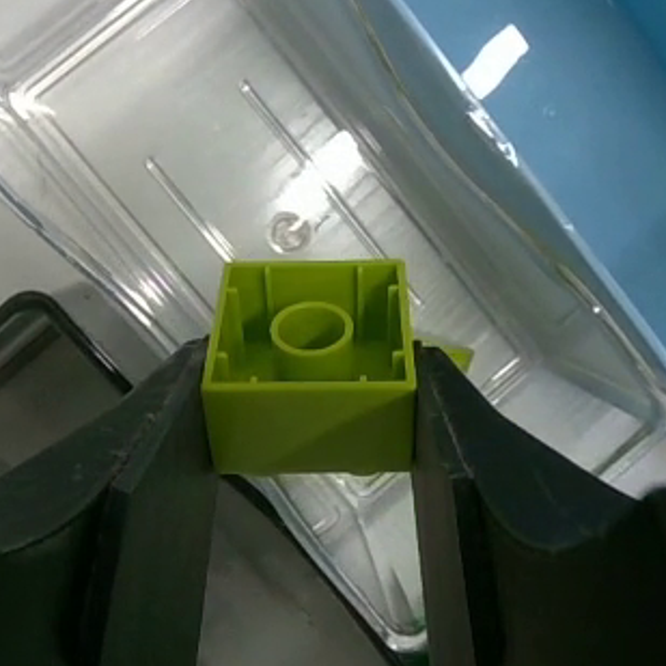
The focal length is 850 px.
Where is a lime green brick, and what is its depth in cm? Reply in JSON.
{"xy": [309, 384], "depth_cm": 13.0}
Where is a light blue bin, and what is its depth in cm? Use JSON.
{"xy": [591, 7], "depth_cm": 23.3}
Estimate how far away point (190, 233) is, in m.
0.225
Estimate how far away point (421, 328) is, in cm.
23.7
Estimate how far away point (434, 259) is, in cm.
23.5
